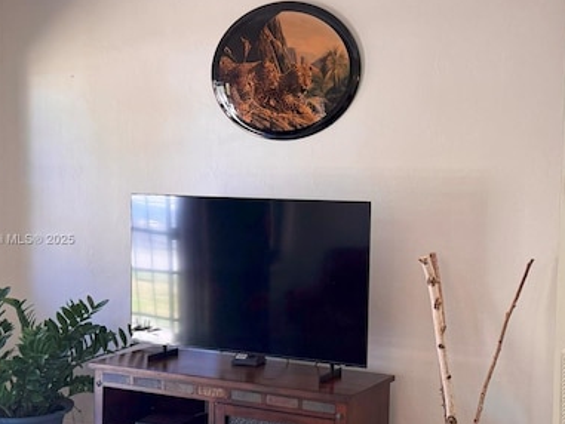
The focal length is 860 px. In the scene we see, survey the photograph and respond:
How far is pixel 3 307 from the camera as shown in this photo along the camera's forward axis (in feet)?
15.8

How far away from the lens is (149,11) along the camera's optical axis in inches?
169

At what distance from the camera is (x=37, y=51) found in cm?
468

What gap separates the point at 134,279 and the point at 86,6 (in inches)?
58.0

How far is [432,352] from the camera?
141 inches

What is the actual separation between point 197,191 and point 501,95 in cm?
153

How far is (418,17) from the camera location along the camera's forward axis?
11.8ft

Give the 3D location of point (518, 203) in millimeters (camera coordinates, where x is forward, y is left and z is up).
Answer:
(3407, -949, 34)

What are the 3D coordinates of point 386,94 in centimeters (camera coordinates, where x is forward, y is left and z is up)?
(369, -45, 51)

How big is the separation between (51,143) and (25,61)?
0.46 metres

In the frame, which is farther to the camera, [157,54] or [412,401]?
[157,54]

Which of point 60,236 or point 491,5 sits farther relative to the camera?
point 60,236

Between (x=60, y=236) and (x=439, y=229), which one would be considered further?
(x=60, y=236)

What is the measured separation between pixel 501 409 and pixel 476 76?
4.51 ft

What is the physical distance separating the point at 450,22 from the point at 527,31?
33cm

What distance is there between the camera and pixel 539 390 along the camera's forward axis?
339 centimetres

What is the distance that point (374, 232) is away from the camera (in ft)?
12.2

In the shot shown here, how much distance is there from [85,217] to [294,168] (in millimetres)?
1262

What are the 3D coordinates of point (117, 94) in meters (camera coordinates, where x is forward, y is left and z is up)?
(4.42, 0.82, 0.59)

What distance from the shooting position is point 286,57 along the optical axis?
153 inches

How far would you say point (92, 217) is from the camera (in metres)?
4.54
